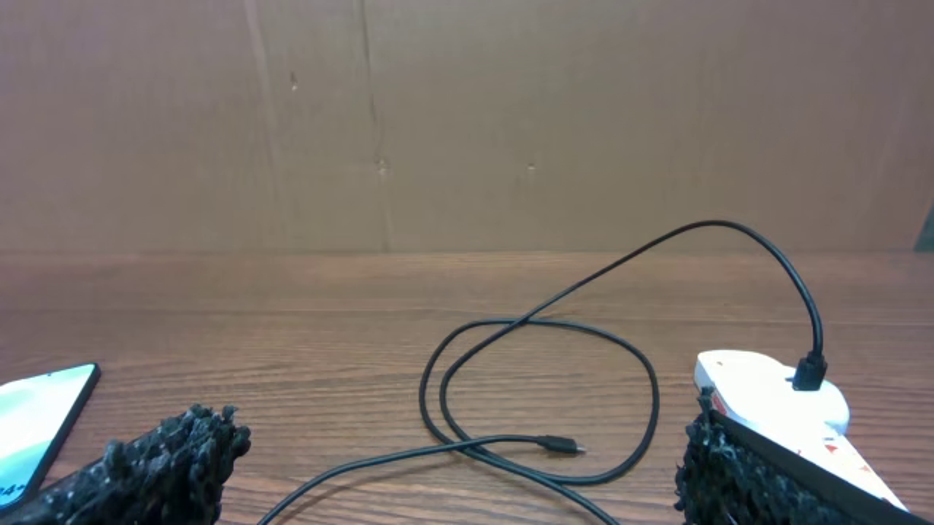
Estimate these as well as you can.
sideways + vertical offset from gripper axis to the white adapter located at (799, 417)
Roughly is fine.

To line the gripper up with the white adapter located at (799, 417) in its own frame, it should move 19 centimeters right and 12 centimeters down.

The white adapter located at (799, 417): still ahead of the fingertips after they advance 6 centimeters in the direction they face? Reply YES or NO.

YES

